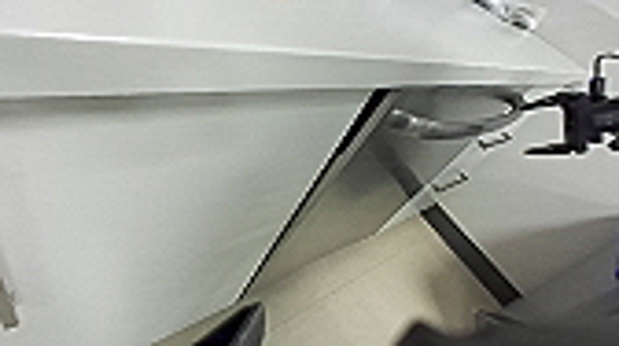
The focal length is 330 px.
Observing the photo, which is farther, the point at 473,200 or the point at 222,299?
the point at 473,200

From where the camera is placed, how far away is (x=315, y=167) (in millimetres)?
531

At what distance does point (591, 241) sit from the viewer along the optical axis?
121.5 cm

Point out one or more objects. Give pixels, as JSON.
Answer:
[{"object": "white cabinet fronts", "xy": [138, 211]}]

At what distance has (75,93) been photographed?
20.2cm

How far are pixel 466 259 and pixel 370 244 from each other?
1.642 feet

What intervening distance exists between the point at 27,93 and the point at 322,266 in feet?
3.712

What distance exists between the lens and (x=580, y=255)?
4.105ft

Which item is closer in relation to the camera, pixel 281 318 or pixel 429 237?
pixel 281 318

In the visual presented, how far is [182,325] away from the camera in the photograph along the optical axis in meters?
0.793

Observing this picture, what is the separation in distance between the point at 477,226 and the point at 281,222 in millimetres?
1170

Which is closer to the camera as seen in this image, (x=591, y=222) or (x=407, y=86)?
(x=407, y=86)

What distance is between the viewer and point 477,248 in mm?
1510

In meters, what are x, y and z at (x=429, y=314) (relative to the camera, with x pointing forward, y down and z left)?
(1.284, 0.544, -0.461)

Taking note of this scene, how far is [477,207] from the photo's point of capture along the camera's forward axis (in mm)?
1477

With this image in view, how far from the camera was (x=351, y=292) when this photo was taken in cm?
121.1

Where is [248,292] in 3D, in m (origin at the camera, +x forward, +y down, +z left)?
(0.905, 0.323, 0.164)

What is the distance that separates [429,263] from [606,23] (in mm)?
1054
